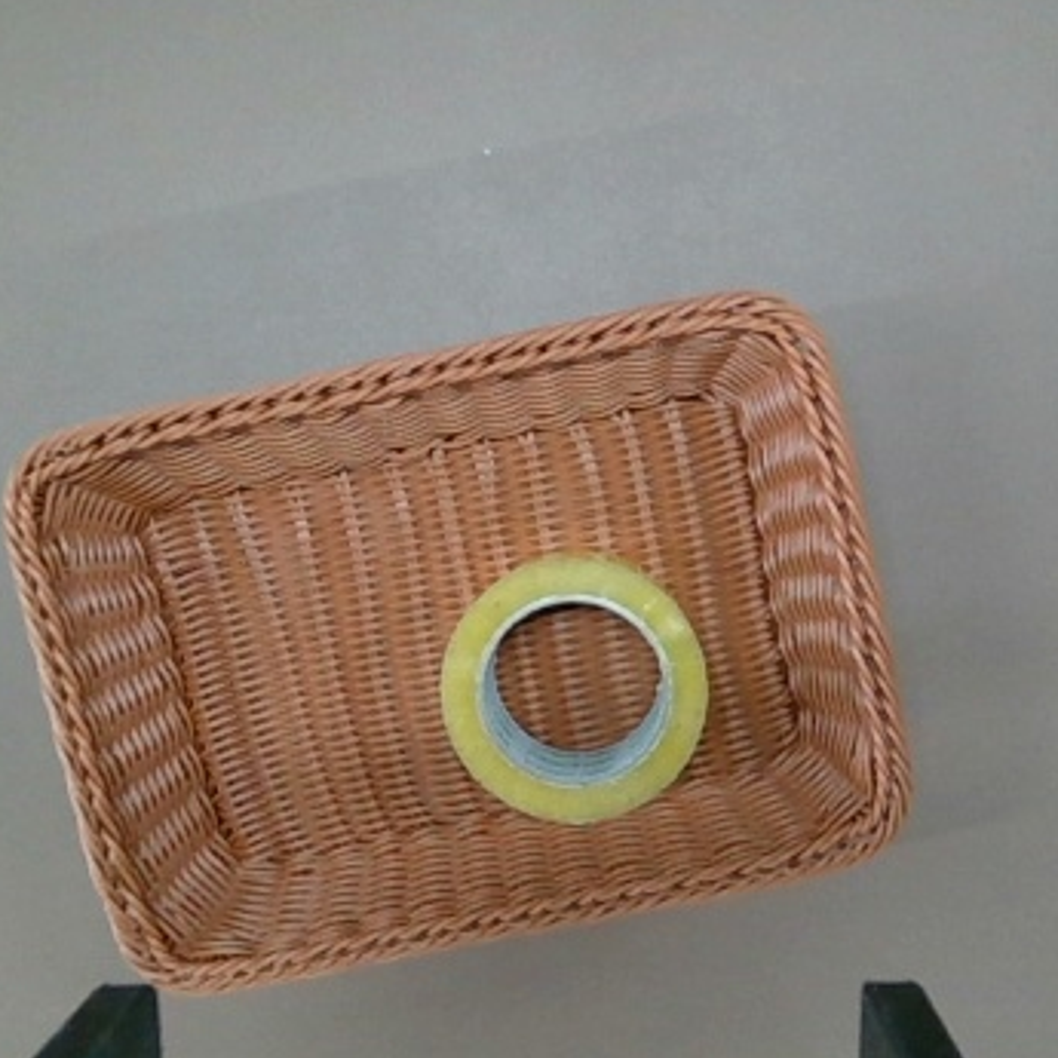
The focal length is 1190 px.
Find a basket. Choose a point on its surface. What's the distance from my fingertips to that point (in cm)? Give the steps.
Where the fingertips would meet: at (514, 1011), depth ~ 16.4 cm
Basket: at (90, 703), depth ~ 49.3 cm
Ahead = object depth - fingertip depth = 49.3 - 16.4 = 32.9 cm
Right of the fingertips ~ -19.7 cm
Down from the fingertips ~ -0.3 cm
Distance = sqrt(ahead**2 + right**2 + down**2) = sqrt(32.9**2 + (-19.7)**2 + (-0.3)**2) = 38.3 cm
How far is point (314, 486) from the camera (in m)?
0.54
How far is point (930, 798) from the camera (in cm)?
55.5
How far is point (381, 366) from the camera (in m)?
0.48
